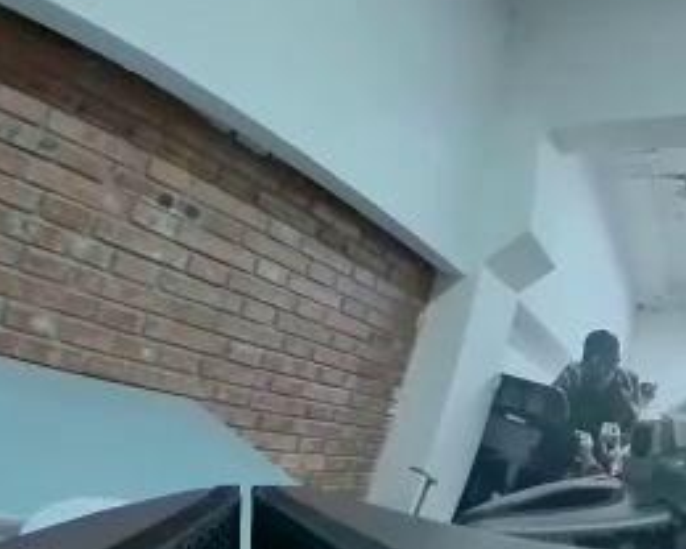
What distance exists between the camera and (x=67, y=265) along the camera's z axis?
70.3cm

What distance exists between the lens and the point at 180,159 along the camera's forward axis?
883 mm

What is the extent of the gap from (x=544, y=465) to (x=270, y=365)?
132.0 cm

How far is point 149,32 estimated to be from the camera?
0.68 meters

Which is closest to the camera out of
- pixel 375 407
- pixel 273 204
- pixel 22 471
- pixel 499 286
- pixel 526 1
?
pixel 22 471

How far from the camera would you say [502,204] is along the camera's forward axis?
1625 mm

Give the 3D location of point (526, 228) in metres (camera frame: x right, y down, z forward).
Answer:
(0.708, -0.177, 1.543)

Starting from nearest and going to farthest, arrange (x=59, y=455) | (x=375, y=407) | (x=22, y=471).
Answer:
(x=22, y=471), (x=59, y=455), (x=375, y=407)

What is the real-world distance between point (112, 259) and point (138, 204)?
5.63 inches

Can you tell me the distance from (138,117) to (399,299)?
1105 millimetres

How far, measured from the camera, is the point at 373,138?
1180 mm

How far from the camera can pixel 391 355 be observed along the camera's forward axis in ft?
5.04

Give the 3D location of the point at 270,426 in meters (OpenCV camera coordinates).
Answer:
(-0.204, 0.458, 1.133)

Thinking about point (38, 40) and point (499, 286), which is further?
point (499, 286)

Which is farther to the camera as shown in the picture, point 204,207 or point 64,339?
point 204,207

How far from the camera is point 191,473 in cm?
49.9

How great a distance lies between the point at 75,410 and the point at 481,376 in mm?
1546

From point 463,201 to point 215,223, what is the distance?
1004 mm

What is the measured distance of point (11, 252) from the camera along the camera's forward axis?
0.61 meters

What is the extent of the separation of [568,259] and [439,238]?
4.203ft

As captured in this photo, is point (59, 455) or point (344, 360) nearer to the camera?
point (59, 455)

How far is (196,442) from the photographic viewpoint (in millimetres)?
635

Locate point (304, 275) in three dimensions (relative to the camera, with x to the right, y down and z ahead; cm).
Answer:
(-11.2, 0.4, 119.2)
